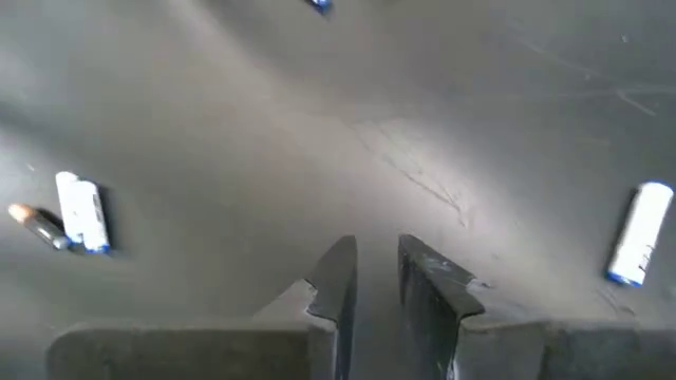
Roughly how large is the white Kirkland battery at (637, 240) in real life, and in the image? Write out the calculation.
Physical size: about 4.6 cm
Endpoints: (623, 283), (657, 183)
Size in the image = sqrt((657 - 623)^2 + (283 - 183)^2) = 106 px
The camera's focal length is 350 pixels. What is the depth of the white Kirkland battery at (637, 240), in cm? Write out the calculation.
Distance from the camera = focal length * physical size / size in the image = 350 * 4.6 / 106 = 15.2 cm
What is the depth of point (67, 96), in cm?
23.9
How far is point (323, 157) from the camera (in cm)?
18.9
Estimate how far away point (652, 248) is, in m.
0.143
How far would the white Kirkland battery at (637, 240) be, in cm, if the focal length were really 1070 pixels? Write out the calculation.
Distance from the camera = focal length * physical size / size in the image = 1070 * 4.6 / 106 = 46.4 cm
